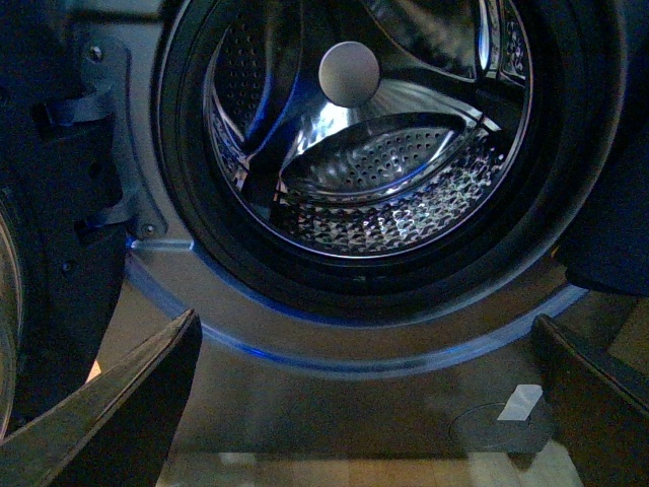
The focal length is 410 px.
Depth estimate for the spot at pixel (x=350, y=64), please.
1. 68 cm
2. 45 cm
3. 30 cm
1. 68 cm

The open machine door at (x=51, y=255) and the drum at (x=375, y=172): which one is nearer to the camera?
1. the open machine door
2. the drum
1. the open machine door

How far away from the viewer does the spot at pixel (x=435, y=253) sit?
1. 26 cm
2. 46 cm
3. 15 cm
4. 81 cm
2. 46 cm

The drum at (x=375, y=172) from the open machine door at (x=51, y=255), distance?
1. 30 cm
2. 124 cm
3. 61 cm
3. 61 cm

how far away is the spot at pixel (x=177, y=247) from the camera in this shot
1. 83 cm
2. 38 cm
2. 38 cm

Please tell me the depth of the spot at pixel (x=154, y=312) as seen from the camera.
1. 41 cm
2. 81 cm
1. 41 cm

Is the spot at pixel (x=260, y=36) less than 30 cm from the camera?
1. No
2. Yes
1. No

Depth ordering question: the spot at pixel (x=637, y=330) in front of the spot at pixel (x=125, y=147) relative to the camera?
1. Yes
2. No
2. No

